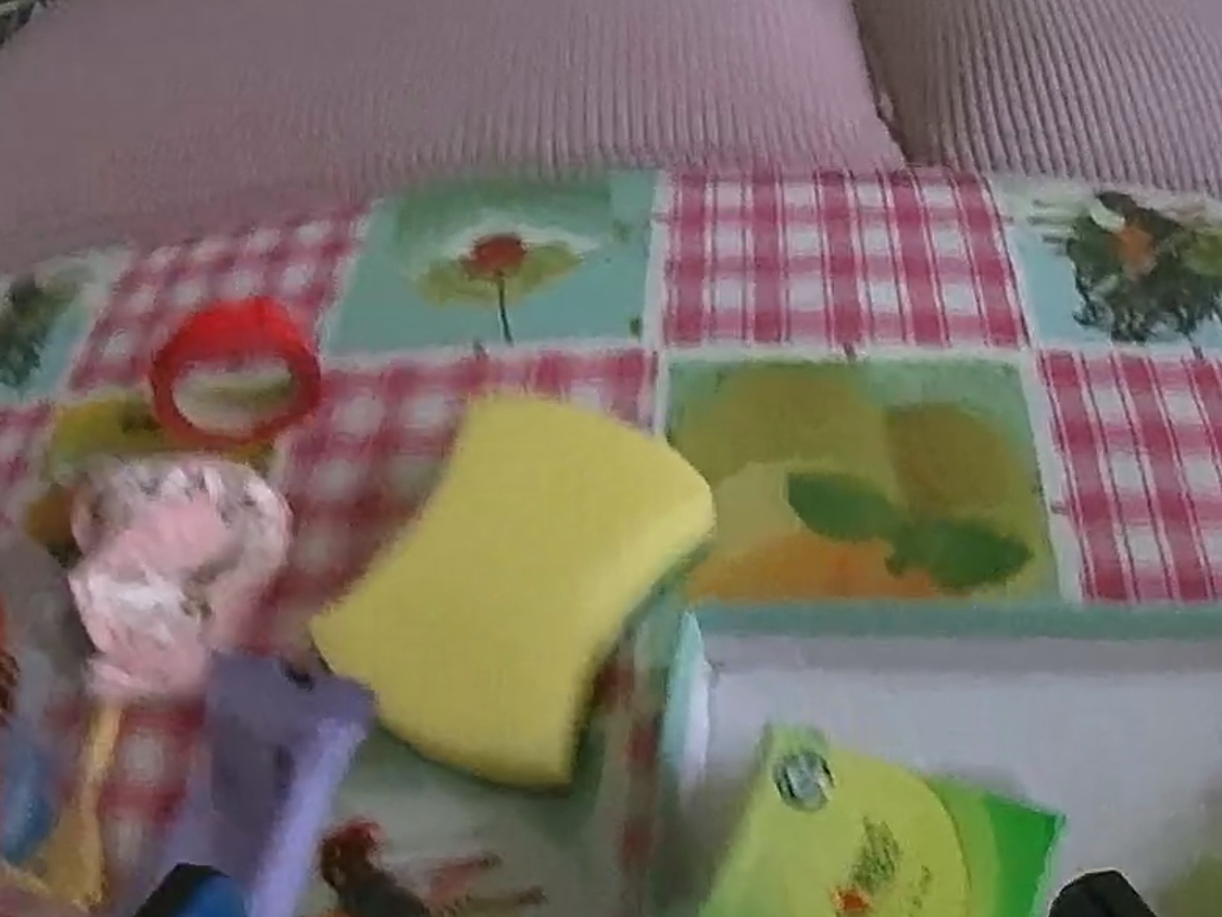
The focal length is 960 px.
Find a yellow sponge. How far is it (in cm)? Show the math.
Pixel: (495, 607)
Endpoints: (414, 747), (602, 415)
Span in the image = √((602 − 414)² + (747 − 415)²) = 382 px
Actual span ≈ 9.9 cm
Distance = focal length × actual span / span in the image = 960 × 9.9 / 382 = 24.9 cm
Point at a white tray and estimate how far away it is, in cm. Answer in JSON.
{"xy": [1172, 734], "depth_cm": 21.8}
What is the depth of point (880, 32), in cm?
46.3
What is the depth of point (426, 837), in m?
0.24
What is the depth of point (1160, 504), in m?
0.26
